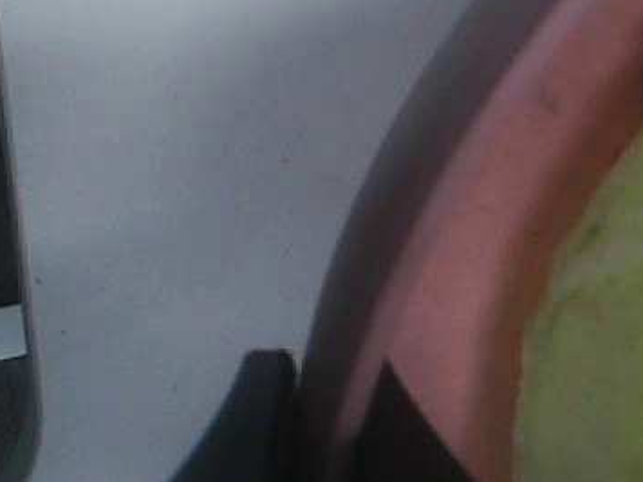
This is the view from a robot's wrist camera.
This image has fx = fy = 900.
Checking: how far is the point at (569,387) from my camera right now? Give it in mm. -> ~129 mm.
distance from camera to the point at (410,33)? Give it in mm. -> ~246 mm.
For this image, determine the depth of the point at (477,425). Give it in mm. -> ~135 mm.
